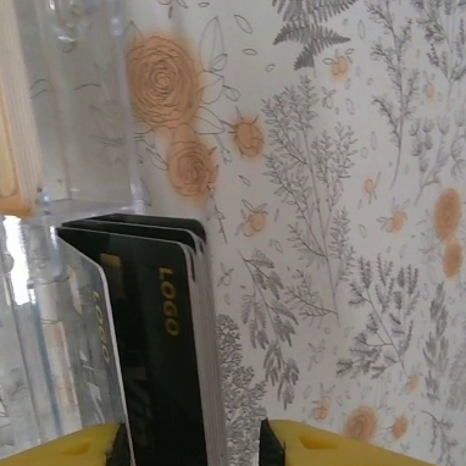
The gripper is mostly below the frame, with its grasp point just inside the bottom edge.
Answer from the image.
1. Gripper pointing at the black card at pixel (146,271) with under 3.9 cm of offset from its axis?
yes
2. How far does the arm still need to advance before the fingertips are even with the black card at pixel (146,271), in centimetres?
2.5
